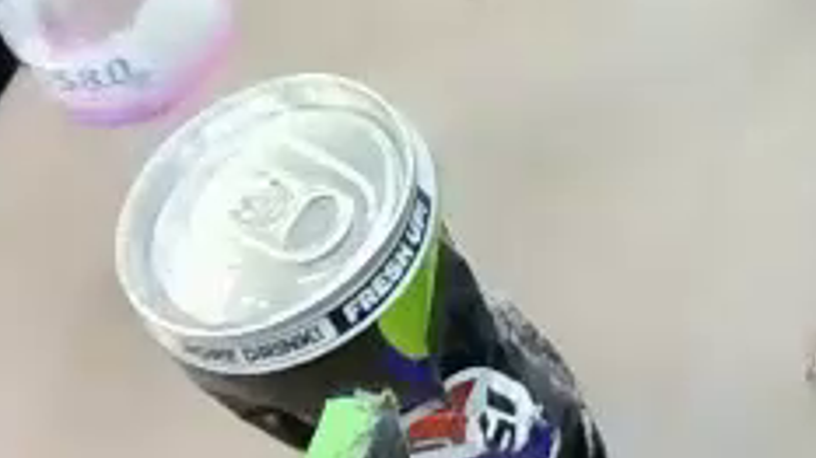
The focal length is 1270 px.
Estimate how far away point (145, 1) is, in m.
0.284
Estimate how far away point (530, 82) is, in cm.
38.4
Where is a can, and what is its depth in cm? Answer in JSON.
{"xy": [292, 263], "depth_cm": 19.6}
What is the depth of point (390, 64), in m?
0.403
